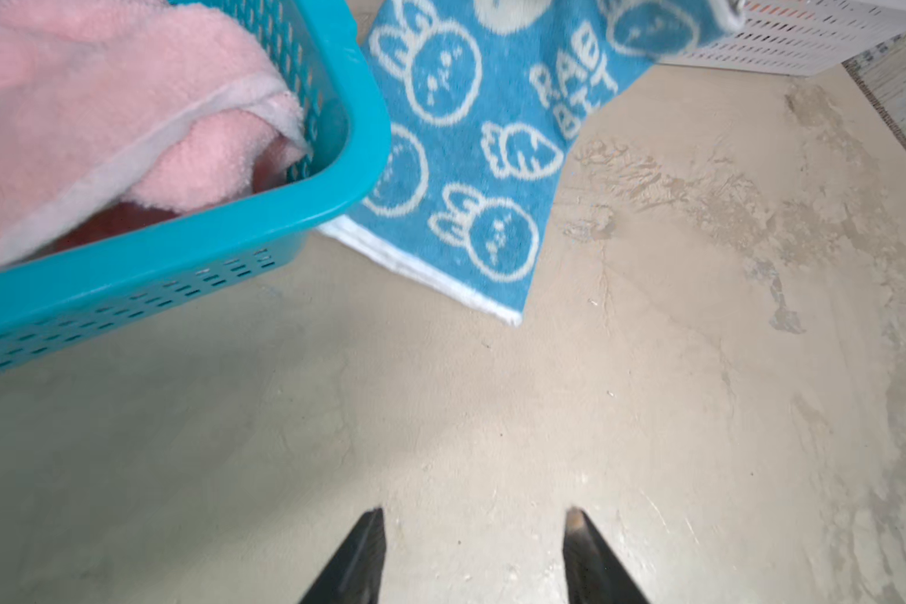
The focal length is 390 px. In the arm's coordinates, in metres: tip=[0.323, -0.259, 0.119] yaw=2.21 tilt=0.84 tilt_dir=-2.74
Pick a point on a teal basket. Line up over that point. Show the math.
Teal basket: pixel (75, 294)
Spot straight below the gripper: (416, 453)
Gap right in the picture ~ -0.093 m
Gap up in the picture ~ 0.041 m
Picture right, in the arm's axes = (cos(yaw), sin(yaw)) = (cos(2.21), sin(2.21)) = (-0.597, 0.803)
Picture up, in the arm's axes = (-sin(yaw), cos(yaw)) = (-0.803, -0.597)
Move = gap right * picture right + gap up * picture up = -0.093 * (-0.597, 0.803) + 0.041 * (-0.803, -0.597) = (0.023, -0.099) m
New position = tip + move = (0.323, -0.259) + (0.023, -0.099) = (0.346, -0.358) m
Distance to move = sqrt(0.023**2 + (-0.099)**2) = 0.102 m
Lined up already (within 0.02 m)? 0.102 >= 0.02, so no
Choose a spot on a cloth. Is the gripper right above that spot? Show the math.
Cloth: pixel (522, 24)
Spot straight below the gripper: (416, 453)
Gap right in the picture ~ 0.045 m
Gap up in the picture ~ 0.213 m
Picture right, in the arm's axes = (cos(yaw), sin(yaw)) = (cos(2.21), sin(2.21)) = (-0.597, 0.803)
Picture up, in the arm's axes = (-sin(yaw), cos(yaw)) = (-0.803, -0.597)
Move = gap right * picture right + gap up * picture up = 0.045 * (-0.597, 0.803) + 0.213 * (-0.803, -0.597) = (-0.198, -0.091) m
New position = tip + move = (0.323, -0.259) + (-0.198, -0.091) = (0.125, -0.350) m
Distance to move = sqrt((-0.198)**2 + (-0.091)**2) = 0.218 m
Lined up (within 0.02 m)? 0.218 >= 0.02, so no
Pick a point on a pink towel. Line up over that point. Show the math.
Pink towel: pixel (113, 96)
Spot straight below the gripper: (416, 453)
Gap right in the picture ~ -0.091 m
Gap up in the picture ~ 0.085 m
Picture right, in the arm's axes = (cos(yaw), sin(yaw)) = (cos(2.21), sin(2.21)) = (-0.597, 0.803)
Picture up, in the arm's axes = (-sin(yaw), cos(yaw)) = (-0.803, -0.597)
Move = gap right * picture right + gap up * picture up = -0.091 * (-0.597, 0.803) + 0.085 * (-0.803, -0.597) = (-0.014, -0.124) m
New position = tip + move = (0.323, -0.259) + (-0.014, -0.124) = (0.309, -0.383) m
Distance to move = sqrt((-0.014)**2 + (-0.124)**2) = 0.125 m
Lined up already (within 0.02 m)? 0.125 >= 0.02, so no
